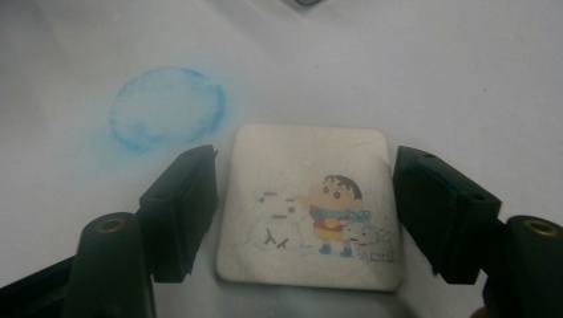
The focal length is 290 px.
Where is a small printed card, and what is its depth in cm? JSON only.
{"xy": [310, 229], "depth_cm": 9.5}
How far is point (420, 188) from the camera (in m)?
0.078
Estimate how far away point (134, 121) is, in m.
0.119
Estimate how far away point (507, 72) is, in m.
0.132
